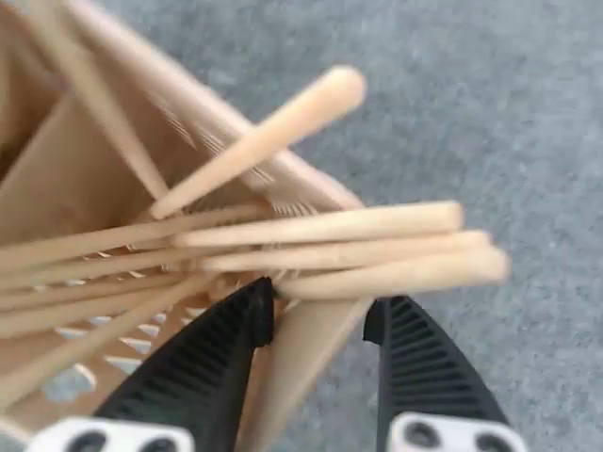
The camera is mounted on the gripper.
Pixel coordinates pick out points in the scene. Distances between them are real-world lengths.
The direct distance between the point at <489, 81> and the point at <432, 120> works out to 4.9 cm.
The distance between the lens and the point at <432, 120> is 26.8 cm.
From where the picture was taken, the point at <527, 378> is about 27.1 cm away.
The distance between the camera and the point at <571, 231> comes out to 28.3 cm.
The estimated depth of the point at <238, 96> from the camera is 24.5 cm.
